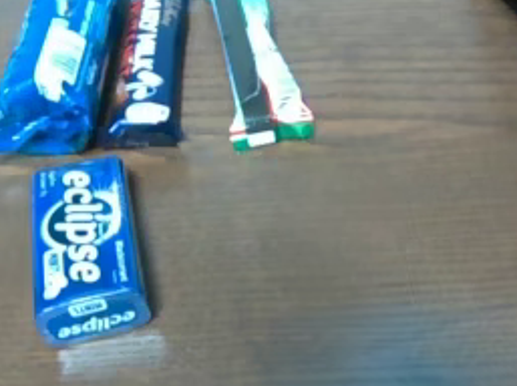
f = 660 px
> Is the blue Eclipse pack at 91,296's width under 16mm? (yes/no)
no
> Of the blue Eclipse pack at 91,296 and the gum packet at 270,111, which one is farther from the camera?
The more distant is the gum packet.
